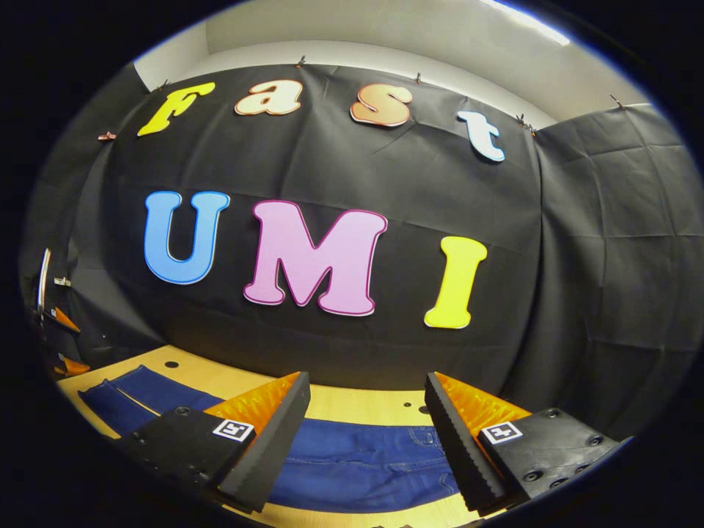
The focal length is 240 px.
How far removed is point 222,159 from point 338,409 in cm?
92.5

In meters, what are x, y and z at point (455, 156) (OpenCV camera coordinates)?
(0.352, -0.426, 0.677)

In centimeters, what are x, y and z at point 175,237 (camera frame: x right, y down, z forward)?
(-57.2, -9.9, 59.9)

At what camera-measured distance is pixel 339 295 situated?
0.62 metres

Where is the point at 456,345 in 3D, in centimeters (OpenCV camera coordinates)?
(33.3, 29.5, 65.7)

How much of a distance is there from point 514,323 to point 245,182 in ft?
3.50

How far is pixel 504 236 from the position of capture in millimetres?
686

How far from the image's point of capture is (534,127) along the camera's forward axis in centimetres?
79.9

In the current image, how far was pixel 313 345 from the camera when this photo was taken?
0.64 m

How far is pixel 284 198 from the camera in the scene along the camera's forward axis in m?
0.62

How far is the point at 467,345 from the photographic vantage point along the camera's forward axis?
661 millimetres

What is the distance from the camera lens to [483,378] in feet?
2.21

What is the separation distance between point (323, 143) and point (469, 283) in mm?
667

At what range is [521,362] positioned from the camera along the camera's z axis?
2.241 ft

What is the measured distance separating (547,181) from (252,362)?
1.45 m

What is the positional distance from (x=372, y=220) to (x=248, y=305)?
44.9 centimetres

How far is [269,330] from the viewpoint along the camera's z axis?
633mm

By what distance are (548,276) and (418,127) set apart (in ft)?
2.65
